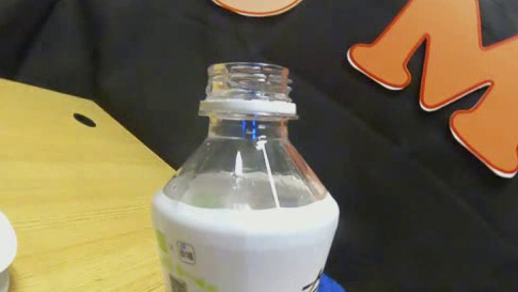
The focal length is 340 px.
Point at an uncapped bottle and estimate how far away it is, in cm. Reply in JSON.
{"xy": [240, 272], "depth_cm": 7.6}
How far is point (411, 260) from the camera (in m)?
0.481
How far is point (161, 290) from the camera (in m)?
0.311
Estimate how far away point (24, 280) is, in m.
0.219
